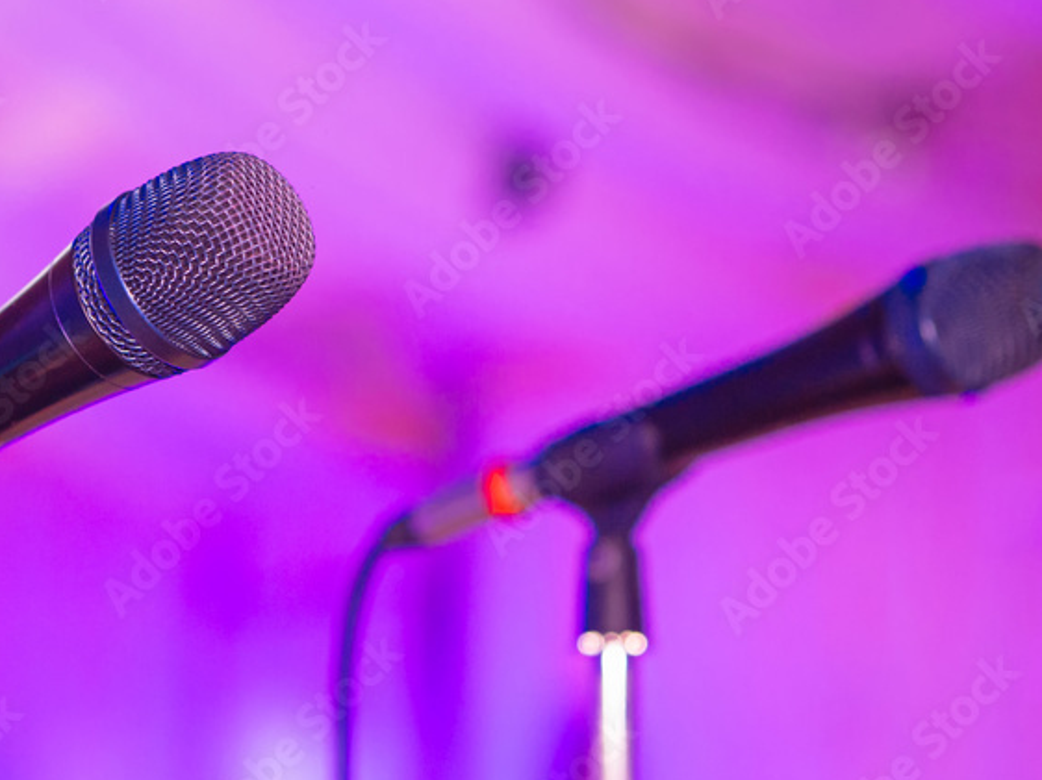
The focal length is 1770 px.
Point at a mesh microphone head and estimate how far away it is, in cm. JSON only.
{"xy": [193, 262], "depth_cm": 44.1}
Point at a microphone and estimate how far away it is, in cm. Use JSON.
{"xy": [50, 347], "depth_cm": 44.9}
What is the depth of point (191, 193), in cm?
44.3
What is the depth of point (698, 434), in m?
0.539
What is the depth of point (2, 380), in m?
0.457
